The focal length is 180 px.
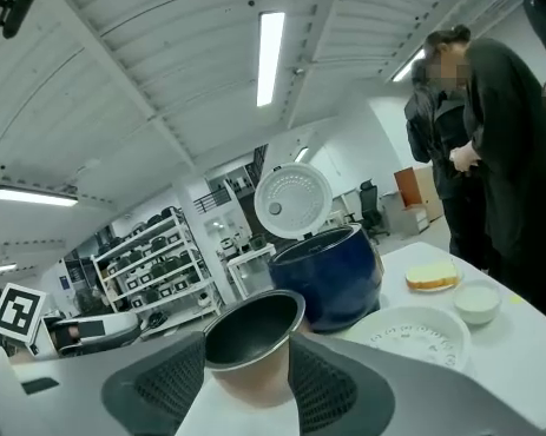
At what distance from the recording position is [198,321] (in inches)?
100.13

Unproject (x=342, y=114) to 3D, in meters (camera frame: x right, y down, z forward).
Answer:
(1.477, -2.153, 3.502)

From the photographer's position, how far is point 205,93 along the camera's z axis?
1.901 metres

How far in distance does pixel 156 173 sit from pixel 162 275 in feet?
6.324

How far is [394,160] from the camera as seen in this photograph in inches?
114.16

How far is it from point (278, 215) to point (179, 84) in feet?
6.722

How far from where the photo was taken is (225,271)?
317.9 centimetres

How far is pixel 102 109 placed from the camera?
1217 mm

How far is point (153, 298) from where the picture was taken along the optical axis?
2.517 metres

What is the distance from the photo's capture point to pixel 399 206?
2.812 metres

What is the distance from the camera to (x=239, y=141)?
11.083 feet

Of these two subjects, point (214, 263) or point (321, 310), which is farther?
point (214, 263)

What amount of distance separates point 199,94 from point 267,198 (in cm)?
207.5

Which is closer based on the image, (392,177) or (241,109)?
(241,109)

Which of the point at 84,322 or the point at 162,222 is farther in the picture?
the point at 162,222

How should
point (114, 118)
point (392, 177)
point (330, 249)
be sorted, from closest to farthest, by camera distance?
point (330, 249) < point (114, 118) < point (392, 177)

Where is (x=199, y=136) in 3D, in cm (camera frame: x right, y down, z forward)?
(-116.7, -140.0, 273.1)

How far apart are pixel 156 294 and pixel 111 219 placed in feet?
6.736

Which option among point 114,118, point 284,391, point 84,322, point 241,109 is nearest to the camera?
point 84,322

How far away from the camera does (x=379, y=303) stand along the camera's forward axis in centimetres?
37.8

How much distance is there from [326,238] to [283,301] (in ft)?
0.877

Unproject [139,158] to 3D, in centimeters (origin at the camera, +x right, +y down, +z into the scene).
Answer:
(-204.2, -101.5, 231.8)

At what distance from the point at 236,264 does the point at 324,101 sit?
352.4cm
